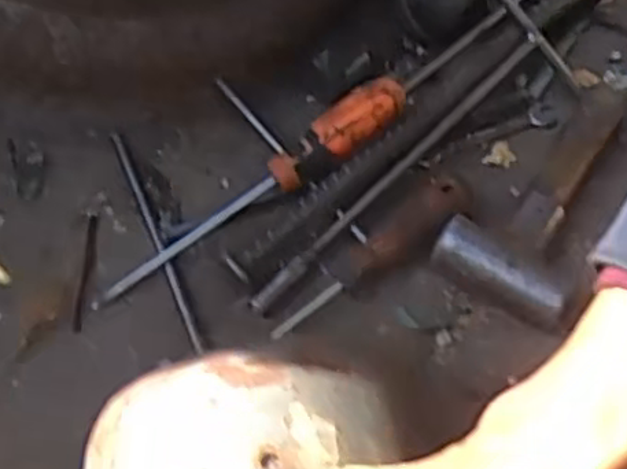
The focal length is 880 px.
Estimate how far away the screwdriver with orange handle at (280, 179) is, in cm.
59.8
